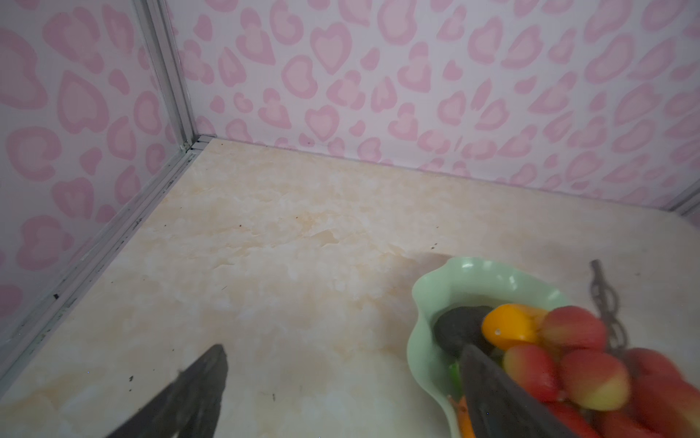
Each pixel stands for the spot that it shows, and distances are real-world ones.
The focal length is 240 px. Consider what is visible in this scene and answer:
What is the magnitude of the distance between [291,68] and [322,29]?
8.5 cm

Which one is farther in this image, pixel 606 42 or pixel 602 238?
pixel 602 238

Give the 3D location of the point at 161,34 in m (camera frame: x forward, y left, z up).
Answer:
(0.415, 0.306, 0.291)

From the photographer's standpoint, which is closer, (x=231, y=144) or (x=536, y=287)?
(x=536, y=287)

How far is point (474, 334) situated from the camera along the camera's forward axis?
26.2cm

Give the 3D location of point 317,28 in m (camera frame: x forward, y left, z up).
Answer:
(0.426, 0.042, 0.308)

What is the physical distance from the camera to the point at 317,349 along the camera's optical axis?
0.273m

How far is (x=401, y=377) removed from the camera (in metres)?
0.266

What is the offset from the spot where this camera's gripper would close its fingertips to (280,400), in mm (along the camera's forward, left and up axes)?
(143, 59, -114)

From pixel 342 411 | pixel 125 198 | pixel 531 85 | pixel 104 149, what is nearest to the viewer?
pixel 342 411

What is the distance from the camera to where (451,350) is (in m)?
0.265

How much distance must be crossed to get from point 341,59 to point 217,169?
29.9cm

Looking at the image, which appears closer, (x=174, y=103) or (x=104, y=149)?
(x=104, y=149)

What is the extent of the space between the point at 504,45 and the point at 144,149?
2.199 feet

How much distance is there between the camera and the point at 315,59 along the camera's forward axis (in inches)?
17.94

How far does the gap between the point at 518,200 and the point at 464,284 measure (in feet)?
1.118

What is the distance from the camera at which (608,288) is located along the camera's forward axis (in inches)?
15.68

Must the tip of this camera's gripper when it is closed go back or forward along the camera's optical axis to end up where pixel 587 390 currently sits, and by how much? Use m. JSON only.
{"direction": "forward", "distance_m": 0.076}

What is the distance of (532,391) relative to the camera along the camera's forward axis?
18.7 cm

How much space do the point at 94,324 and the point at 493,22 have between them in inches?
26.65

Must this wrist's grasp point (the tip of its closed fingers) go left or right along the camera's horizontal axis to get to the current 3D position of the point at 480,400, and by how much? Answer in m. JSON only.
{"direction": "right", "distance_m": 0.046}

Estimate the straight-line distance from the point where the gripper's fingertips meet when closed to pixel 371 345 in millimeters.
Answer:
212

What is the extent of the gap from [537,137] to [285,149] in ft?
1.833

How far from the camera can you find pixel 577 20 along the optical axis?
40.5cm

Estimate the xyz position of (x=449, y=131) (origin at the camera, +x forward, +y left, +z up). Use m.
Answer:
(0.532, -0.235, 0.176)

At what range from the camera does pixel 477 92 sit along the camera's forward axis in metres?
0.481

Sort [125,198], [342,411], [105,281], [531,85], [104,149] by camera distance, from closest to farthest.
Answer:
[342,411], [105,281], [104,149], [125,198], [531,85]
